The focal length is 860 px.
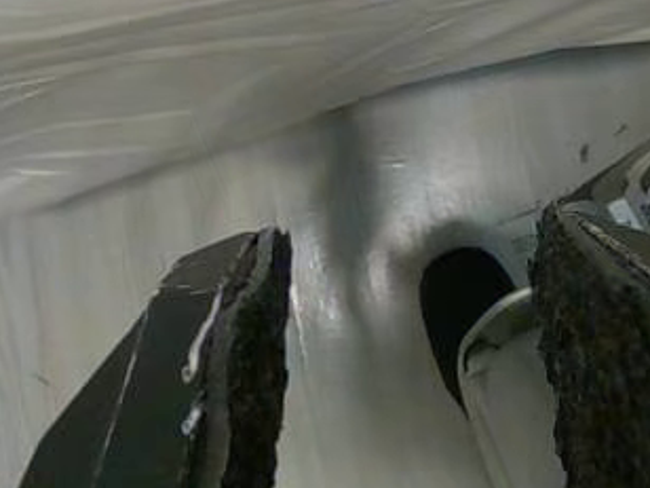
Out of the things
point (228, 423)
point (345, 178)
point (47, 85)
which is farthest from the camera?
point (345, 178)

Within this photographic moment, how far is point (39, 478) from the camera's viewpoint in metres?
0.069

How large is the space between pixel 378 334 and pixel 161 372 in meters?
0.552

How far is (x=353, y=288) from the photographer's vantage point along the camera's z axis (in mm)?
620

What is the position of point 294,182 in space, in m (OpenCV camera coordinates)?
(-0.022, -0.044, 0.613)

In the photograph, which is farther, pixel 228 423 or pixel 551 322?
pixel 551 322

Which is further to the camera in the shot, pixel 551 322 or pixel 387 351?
pixel 387 351

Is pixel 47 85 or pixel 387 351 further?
pixel 387 351

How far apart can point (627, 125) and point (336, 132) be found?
0.687ft

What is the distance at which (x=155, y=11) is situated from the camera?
0.740 feet

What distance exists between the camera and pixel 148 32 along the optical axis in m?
0.240

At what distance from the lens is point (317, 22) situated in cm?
26.1

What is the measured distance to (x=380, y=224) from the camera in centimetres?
61.6

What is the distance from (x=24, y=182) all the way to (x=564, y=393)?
344 millimetres

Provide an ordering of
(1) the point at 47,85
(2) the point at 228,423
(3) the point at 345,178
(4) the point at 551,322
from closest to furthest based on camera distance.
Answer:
(2) the point at 228,423 < (4) the point at 551,322 < (1) the point at 47,85 < (3) the point at 345,178

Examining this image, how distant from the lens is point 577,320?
94mm

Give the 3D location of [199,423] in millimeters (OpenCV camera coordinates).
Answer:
(-10, 14, 71)

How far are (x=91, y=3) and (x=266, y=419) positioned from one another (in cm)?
15.4

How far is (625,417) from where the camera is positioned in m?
0.080

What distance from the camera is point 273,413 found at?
9.4cm

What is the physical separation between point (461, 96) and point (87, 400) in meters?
0.560

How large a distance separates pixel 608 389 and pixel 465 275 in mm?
529

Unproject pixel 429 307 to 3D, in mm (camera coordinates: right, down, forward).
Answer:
(74, 45, 621)
